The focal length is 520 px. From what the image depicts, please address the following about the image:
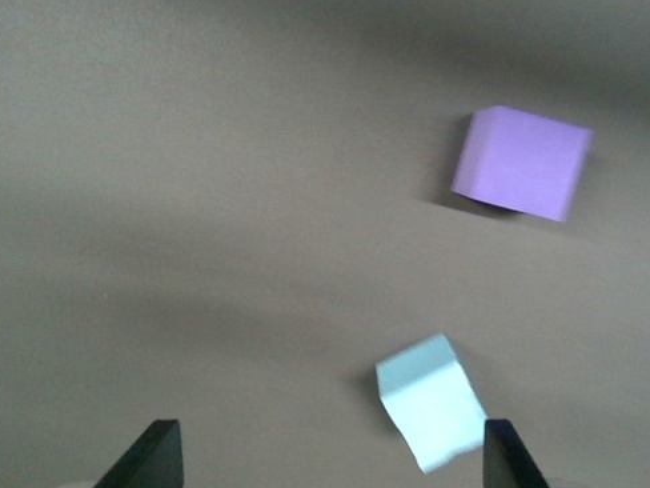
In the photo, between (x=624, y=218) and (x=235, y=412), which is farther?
(x=235, y=412)

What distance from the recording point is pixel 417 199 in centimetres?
38.5

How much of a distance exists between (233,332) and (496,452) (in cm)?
30.3

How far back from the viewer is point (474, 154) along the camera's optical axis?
0.34 meters

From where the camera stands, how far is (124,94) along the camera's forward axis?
0.39 metres

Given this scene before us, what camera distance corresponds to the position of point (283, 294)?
40.2 centimetres

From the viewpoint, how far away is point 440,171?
1.250ft

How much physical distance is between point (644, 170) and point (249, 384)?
34.7 centimetres

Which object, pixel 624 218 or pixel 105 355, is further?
pixel 105 355

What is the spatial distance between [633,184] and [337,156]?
22.4 cm

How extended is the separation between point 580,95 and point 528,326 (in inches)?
7.01

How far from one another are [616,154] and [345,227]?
0.21 meters

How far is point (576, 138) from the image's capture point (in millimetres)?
315

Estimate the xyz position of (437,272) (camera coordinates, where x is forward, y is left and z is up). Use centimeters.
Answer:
(39.4, -8.7, -2.2)

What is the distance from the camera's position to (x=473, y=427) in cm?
34.7

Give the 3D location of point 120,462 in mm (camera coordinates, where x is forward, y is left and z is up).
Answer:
(129, 50, -54)

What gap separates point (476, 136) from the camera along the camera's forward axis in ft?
1.15

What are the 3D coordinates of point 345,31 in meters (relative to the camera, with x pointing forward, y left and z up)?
(0.369, -0.015, 0.151)

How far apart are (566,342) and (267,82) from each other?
305mm

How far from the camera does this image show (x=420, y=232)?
0.39m
